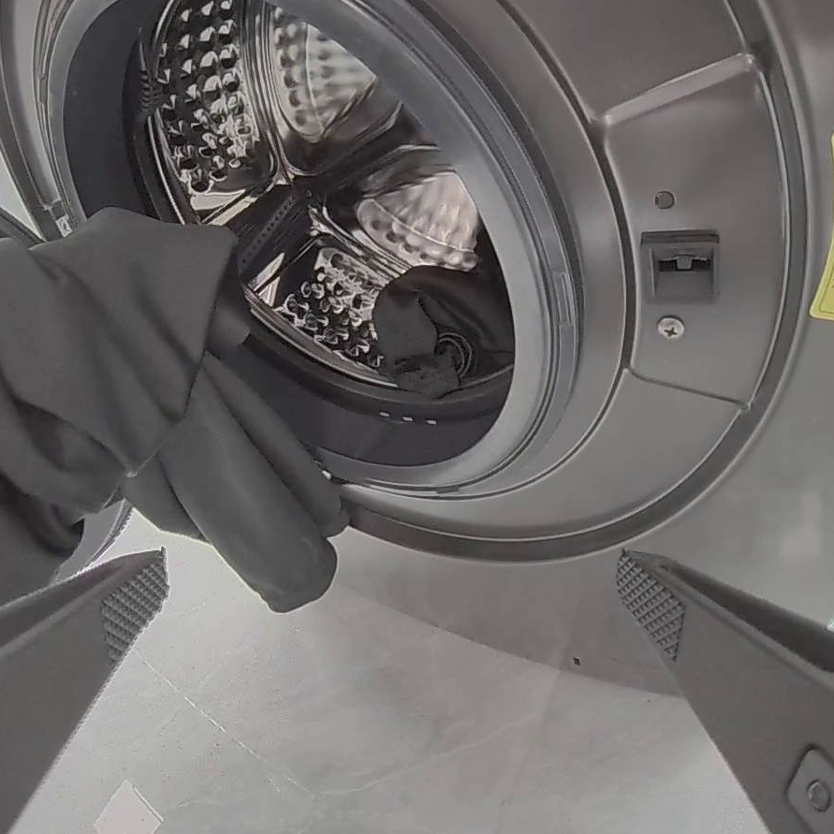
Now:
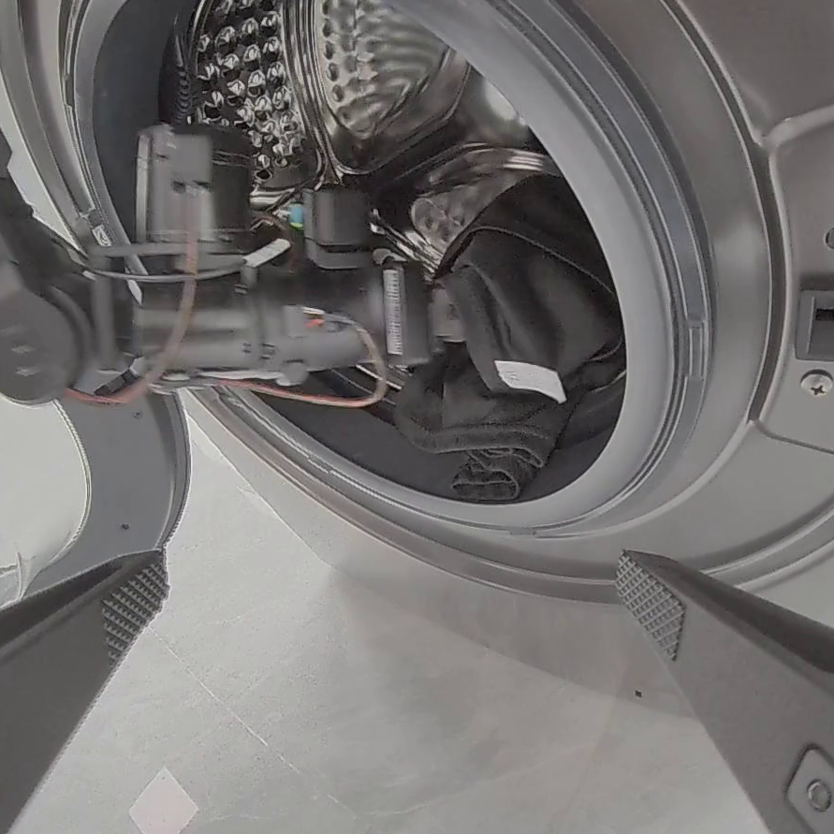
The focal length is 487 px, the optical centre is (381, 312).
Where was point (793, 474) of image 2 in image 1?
[668, 415]
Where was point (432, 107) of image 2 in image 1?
[377, 113]
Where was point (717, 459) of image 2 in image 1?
[601, 404]
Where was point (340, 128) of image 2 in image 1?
[291, 132]
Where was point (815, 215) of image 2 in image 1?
[644, 182]
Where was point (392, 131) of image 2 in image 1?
[340, 135]
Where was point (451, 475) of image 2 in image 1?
[387, 446]
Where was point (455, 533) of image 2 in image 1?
[393, 502]
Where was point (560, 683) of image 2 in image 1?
[505, 659]
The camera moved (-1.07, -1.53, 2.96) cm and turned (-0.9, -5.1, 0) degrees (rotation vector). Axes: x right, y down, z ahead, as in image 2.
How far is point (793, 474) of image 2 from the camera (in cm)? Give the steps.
In image 1: (668, 415)
Lens distortion: too large to triangulate
Depth ~ 11.7 cm
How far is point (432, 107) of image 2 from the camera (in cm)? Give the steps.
In image 1: (377, 113)
Lens distortion: too large to triangulate
Depth ~ 43.6 cm
